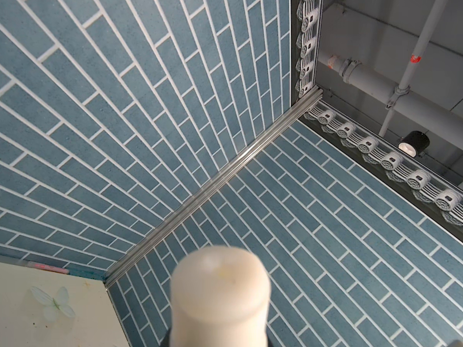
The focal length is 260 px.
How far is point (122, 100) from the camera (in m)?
0.508
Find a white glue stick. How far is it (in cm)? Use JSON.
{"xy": [219, 290], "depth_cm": 5.8}
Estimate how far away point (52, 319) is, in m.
0.553
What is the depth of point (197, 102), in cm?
62.2
